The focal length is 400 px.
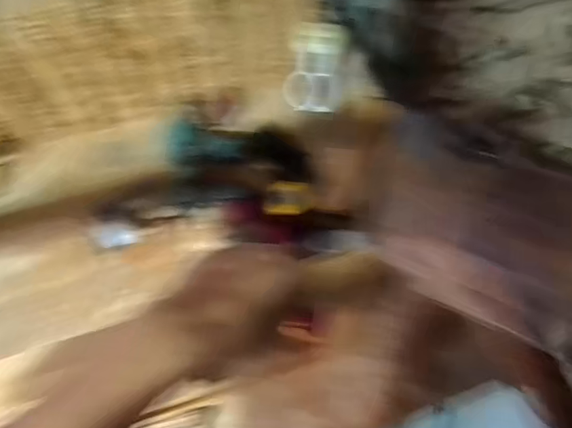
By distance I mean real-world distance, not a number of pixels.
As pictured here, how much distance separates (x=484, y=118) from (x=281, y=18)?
101.0cm

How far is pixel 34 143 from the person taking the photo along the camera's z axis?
36.91 inches

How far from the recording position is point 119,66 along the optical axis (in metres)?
0.85

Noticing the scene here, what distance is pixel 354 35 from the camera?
114.6 centimetres

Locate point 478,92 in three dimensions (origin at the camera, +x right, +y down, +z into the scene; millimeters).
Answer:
(720, -459, 1503)

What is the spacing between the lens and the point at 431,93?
167.9cm

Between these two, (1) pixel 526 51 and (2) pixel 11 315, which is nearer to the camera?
(2) pixel 11 315

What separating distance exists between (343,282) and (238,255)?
0.275 feet

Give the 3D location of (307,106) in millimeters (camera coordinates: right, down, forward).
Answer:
(40, -201, 744)

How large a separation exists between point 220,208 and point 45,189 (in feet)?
1.35

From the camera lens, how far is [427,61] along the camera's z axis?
166.4 cm

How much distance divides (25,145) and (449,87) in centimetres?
146.9

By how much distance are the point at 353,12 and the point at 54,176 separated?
2.952ft

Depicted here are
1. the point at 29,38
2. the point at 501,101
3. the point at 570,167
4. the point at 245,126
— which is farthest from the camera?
the point at 501,101

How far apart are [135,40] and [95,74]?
0.415ft

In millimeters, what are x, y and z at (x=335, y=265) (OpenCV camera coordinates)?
(38, 40, 318)

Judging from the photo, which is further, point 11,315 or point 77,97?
point 77,97

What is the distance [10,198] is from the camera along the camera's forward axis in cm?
88.5

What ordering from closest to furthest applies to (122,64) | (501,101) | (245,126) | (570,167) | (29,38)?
1. (29,38)
2. (122,64)
3. (245,126)
4. (570,167)
5. (501,101)

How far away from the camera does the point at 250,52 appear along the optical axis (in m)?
0.90

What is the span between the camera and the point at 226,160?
0.88m

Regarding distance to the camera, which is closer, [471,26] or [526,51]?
[526,51]

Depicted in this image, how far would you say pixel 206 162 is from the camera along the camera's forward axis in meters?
0.86
